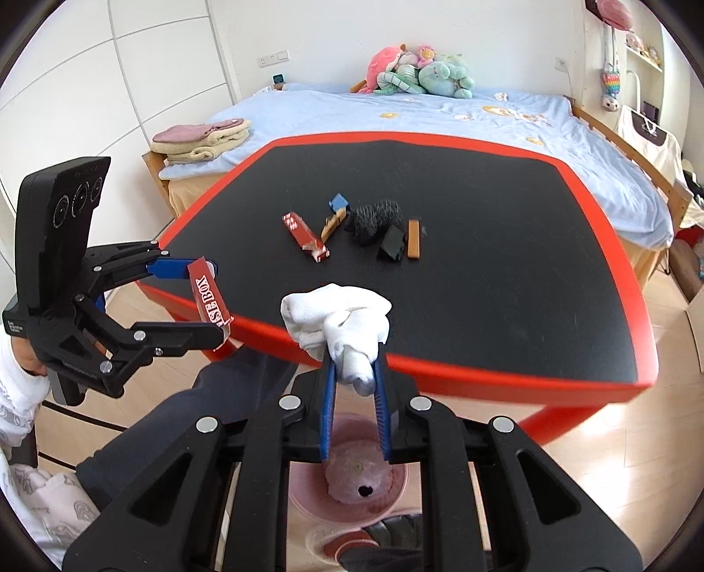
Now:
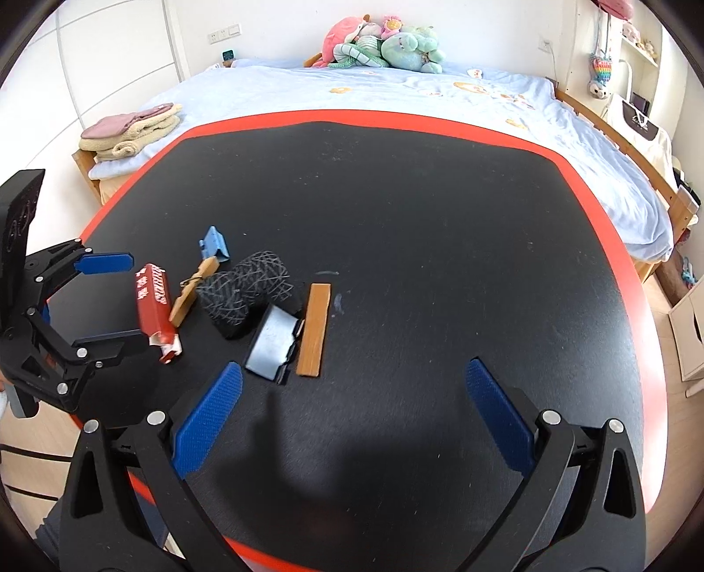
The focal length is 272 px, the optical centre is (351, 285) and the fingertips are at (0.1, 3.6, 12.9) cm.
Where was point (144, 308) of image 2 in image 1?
[298, 233]
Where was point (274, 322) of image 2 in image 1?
[394, 232]
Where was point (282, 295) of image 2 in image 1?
[398, 221]
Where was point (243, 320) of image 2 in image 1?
[374, 233]
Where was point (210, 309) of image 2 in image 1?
[361, 222]
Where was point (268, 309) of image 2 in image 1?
[390, 227]
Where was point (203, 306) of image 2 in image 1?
[356, 221]
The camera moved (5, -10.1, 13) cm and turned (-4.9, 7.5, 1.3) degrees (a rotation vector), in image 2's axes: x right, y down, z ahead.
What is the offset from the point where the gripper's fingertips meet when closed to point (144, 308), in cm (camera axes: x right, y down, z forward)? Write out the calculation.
Same point in image 1: (298, 233)
Lens distortion: too large to triangulate
Estimated depth: about 15.6 cm
Right of the camera: about -15.2 cm
Down from the camera: about 1.6 cm
From the fingertips = (right, down, depth) - fingertips = (-15.2, 1.6, 15.6) - (0.1, 3.6, 12.9) = (-15.3, -2.0, 2.7) cm
Between the fingers? no
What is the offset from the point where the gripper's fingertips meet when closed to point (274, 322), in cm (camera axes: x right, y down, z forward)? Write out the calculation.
Same point in image 1: (394, 232)
Lens distortion: small
Without the rotation = (394, 232) rotated by (4.9, -7.5, -1.3) degrees = (357, 208)
Shift in y = 208 - 322 = -114 px
Pixels from centre = 208 - 285 = -77 px
Depth = (focal length * move down - pixels from centre * move ahead) / shift = (272 * (-10.1) - (-77) * 13) / (-114) = (-2747.2 - (-1001)) / (-114) = -1746.2 / (-114) = 15.3 cm
Right of the camera: about -4.6 cm
Down from the camera: about 2.1 cm
From the fingertips = (right, down, depth) - fingertips = (-4.6, 2.1, 15.3) - (0.1, 3.6, 12.9) = (-4.7, -1.5, 2.4) cm
Between the fingers? no
